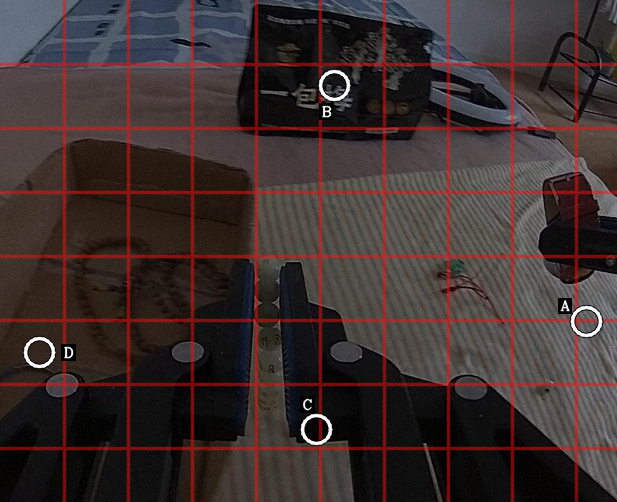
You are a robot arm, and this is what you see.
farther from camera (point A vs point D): point A
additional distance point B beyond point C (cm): 39.8
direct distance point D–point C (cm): 25.8
